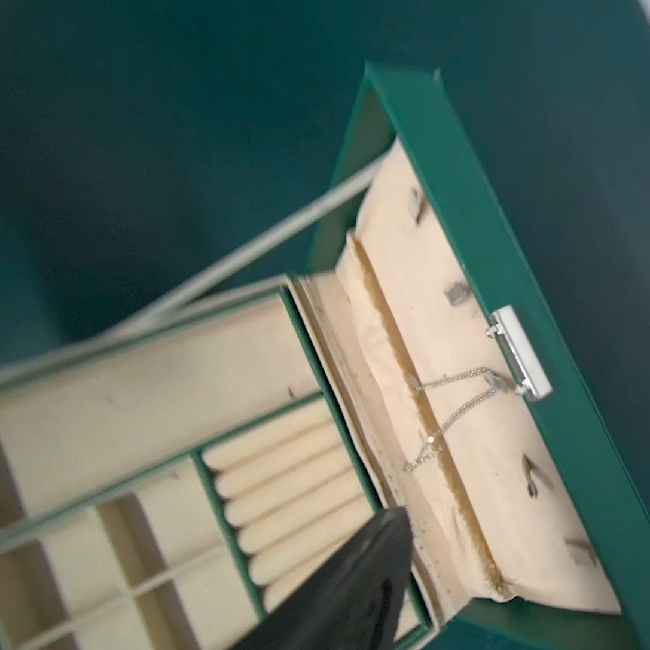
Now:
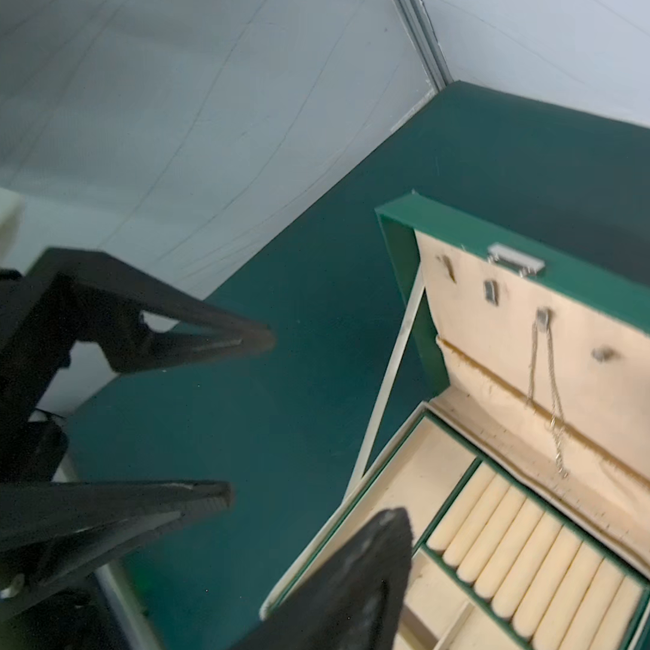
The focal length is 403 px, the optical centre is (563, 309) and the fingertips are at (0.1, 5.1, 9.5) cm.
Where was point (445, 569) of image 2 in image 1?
[211, 495]
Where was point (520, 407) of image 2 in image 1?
[402, 383]
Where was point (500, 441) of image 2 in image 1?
[357, 385]
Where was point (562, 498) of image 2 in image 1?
[392, 493]
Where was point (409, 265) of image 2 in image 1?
[369, 146]
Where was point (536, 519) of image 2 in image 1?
[350, 498]
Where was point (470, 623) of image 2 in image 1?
[211, 563]
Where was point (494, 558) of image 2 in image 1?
[278, 515]
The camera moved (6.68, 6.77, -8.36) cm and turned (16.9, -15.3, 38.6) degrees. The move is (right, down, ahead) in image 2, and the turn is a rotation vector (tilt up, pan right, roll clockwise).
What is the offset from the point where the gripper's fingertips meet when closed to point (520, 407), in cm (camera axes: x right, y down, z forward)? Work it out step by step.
In image 1: (402, 383)
Lens distortion: small
Without the rotation = (402, 383) rotated by (-16.9, 15.3, -38.6) degrees = (624, 561)
Disparity in y = 561 - 407 = 154 px
Pixels from centre = 561 - 309 = 252 px
Depth = (focal length * move down - pixels from centre * move ahead) / disparity = (403 * 6.77 - 252 * (-8.36)) / 154 = (2728.31 - (-2106.72)) / 154 = 4835.03 / 154 = 31.4 cm
Right of the camera ≈ -3.4 cm
Down from the camera ≈ 7.1 cm
Offset = (right, down, depth) - fingertips = (-3.4, 7.1, 31.4) - (0.1, 5.1, 9.5) = (-3.5, 2.0, 21.9) cm
Between the fingers? no
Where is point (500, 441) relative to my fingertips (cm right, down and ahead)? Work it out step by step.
In image 1: (357, 385)
Lens distortion: small
Without the rotation = (357, 385) rotated by (-16.9, 15.3, -38.6) degrees = (588, 590)
Disparity in y = 590 - 441 = 149 px
Pixels from centre = 590 - 309 = 281 px
Depth = (focal length * move down - pixels from centre * move ahead) / disparity = (403 * 6.77 - 281 * (-8.36)) / 149 = (2728.31 - (-2349.16)) / 149 = 5077.47 / 149 = 34.1 cm
Right of the camera ≈ -5.4 cm
Down from the camera ≈ 10.4 cm
Offset = (right, down, depth) - fingertips = (-5.4, 10.4, 34.1) - (0.1, 5.1, 9.5) = (-5.5, 5.3, 24.6) cm
Between the fingers? no
